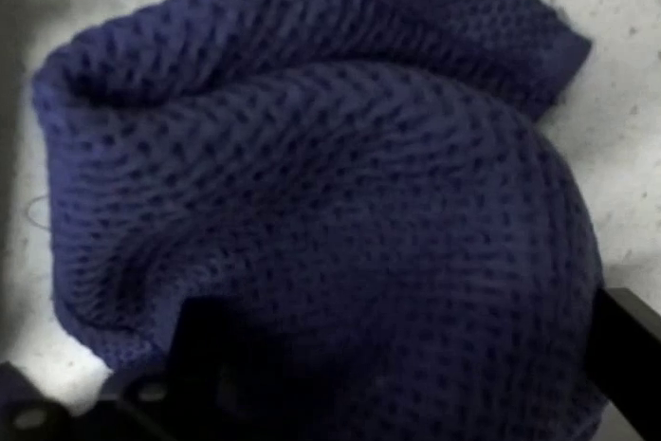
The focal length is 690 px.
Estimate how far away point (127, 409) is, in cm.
11.0
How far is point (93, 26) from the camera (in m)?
0.128
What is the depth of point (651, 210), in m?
0.189
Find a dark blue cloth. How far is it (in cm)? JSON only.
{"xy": [307, 172], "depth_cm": 13.8}
